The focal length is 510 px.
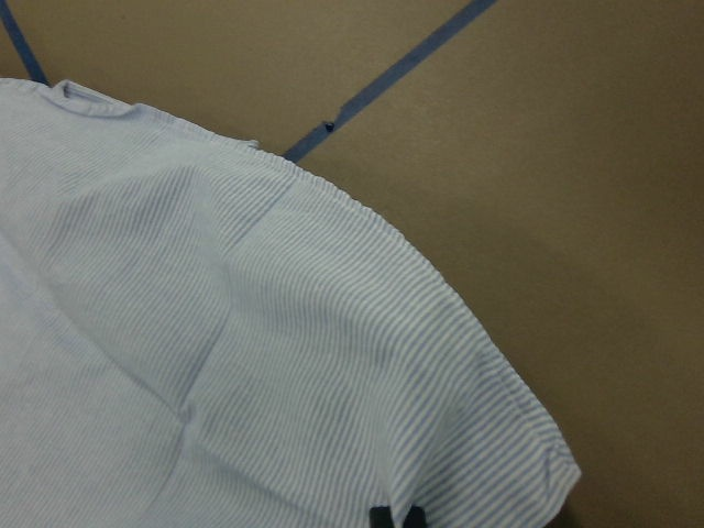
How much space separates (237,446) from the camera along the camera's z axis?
199 millimetres

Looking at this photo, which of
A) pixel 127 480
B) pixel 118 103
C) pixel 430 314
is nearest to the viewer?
pixel 430 314

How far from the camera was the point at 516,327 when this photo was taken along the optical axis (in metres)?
0.210

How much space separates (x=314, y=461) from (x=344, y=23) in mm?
236

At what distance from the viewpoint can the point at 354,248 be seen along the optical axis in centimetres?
19.1

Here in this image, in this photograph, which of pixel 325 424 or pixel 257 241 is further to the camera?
pixel 257 241

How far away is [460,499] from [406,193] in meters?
0.138

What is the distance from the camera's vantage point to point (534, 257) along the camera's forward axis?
0.714 feet

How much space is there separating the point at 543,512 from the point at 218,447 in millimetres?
123

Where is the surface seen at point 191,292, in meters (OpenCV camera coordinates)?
(-0.072, 0.013, 0.227)

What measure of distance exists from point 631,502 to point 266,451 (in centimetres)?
13.3

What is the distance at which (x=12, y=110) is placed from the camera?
0.312 metres

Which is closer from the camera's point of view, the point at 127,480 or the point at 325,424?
the point at 325,424

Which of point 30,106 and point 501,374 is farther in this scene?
point 30,106

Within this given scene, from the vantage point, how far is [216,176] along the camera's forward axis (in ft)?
0.786

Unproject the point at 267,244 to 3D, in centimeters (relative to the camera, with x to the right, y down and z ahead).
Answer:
(-3.5, -0.7, 20.8)

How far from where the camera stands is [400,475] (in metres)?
0.154

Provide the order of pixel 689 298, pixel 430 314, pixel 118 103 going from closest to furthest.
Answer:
pixel 430 314, pixel 689 298, pixel 118 103

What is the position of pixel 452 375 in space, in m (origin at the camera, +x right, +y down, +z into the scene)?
(0.032, 0.036, 0.162)

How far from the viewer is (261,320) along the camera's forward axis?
0.205 meters

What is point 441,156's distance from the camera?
0.246 meters

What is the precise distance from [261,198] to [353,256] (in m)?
0.058

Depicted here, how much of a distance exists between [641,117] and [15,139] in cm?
33.5
